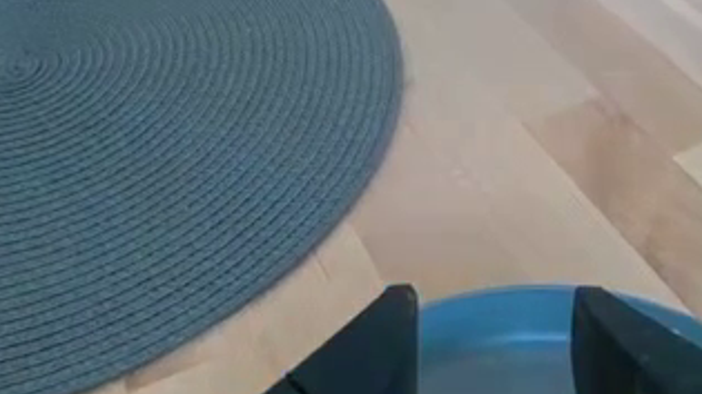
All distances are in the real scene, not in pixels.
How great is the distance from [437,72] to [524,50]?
0.160ft

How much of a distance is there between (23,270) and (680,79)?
0.981 feet

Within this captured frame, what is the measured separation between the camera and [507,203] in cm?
28.9

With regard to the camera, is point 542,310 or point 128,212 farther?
point 128,212

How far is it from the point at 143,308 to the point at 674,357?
22.0 centimetres

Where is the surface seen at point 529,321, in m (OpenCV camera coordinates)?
(0.060, 0.042, 0.236)

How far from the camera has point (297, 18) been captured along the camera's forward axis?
1.270ft

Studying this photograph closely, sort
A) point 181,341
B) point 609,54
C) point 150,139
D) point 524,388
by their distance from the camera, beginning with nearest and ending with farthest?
point 524,388 < point 181,341 < point 150,139 < point 609,54

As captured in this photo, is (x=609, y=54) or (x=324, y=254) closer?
(x=324, y=254)

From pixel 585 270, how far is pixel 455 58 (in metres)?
0.138

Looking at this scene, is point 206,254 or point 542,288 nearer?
point 542,288

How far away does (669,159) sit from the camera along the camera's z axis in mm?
302

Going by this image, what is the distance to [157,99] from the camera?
34.6 cm

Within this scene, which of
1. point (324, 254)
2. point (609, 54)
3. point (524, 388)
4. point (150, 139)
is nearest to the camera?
point (524, 388)

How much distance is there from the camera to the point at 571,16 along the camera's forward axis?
1.247 feet

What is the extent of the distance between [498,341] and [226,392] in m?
0.090

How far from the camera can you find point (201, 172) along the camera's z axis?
311mm

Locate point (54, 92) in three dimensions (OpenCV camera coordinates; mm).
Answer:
(-135, -48, 354)

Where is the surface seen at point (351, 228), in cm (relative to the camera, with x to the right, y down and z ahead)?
(0.1, 1.2, 28.6)

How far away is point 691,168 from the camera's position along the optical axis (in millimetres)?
297

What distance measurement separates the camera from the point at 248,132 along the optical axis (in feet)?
1.073

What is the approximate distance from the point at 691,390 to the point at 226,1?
14.63 inches

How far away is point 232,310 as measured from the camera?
0.261 m
